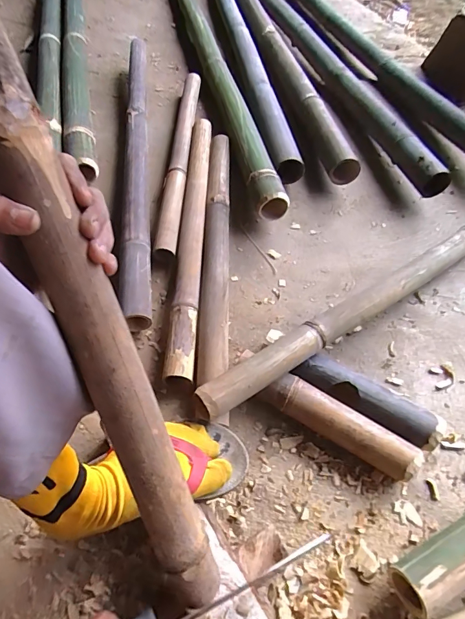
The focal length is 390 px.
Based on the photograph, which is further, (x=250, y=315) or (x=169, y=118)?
(x=169, y=118)

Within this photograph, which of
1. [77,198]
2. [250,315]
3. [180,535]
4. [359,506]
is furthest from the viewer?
[250,315]

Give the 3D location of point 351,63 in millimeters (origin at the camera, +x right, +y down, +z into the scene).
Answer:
(380, -788, 1228)

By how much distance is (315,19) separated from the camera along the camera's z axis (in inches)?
56.71

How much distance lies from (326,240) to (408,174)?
0.250 meters

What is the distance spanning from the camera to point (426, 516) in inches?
21.64

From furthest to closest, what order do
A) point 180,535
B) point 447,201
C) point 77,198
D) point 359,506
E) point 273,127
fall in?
point 273,127 → point 447,201 → point 359,506 → point 180,535 → point 77,198

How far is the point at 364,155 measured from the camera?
939mm

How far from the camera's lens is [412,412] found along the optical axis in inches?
22.29

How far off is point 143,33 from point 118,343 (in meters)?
1.644

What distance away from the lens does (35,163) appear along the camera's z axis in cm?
24.4

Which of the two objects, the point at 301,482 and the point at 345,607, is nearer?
the point at 345,607

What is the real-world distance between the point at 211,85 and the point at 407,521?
1075mm

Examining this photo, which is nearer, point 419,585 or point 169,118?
point 419,585

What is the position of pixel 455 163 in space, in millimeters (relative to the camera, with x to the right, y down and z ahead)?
(507, -333, 900)

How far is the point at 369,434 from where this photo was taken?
0.551 m

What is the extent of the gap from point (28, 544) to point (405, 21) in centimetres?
188.3

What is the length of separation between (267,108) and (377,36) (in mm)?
526

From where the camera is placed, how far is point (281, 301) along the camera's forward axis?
71.8cm

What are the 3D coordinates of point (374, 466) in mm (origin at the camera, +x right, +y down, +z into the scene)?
(192, 211, 559)

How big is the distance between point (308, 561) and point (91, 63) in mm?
1453

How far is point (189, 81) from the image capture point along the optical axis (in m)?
1.069

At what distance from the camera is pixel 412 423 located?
563 millimetres
